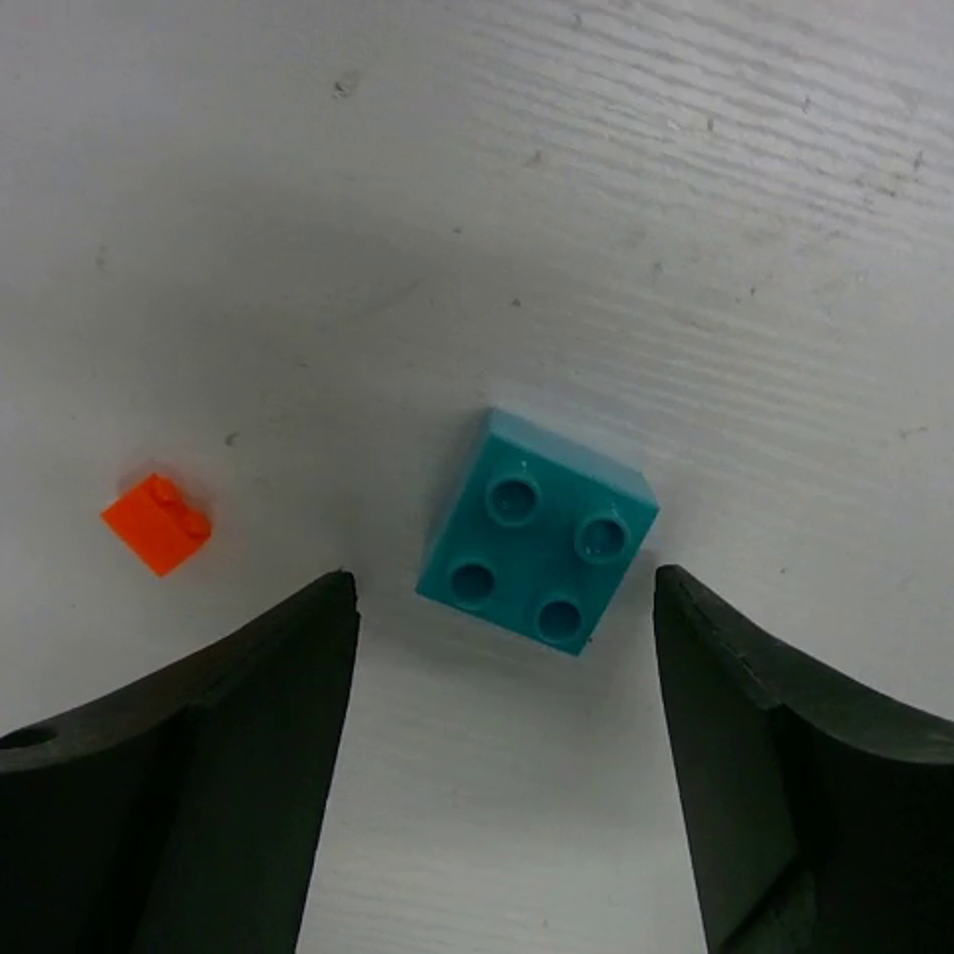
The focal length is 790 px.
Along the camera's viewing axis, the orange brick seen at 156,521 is 14.3cm out.
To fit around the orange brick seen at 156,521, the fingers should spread 1.6cm.
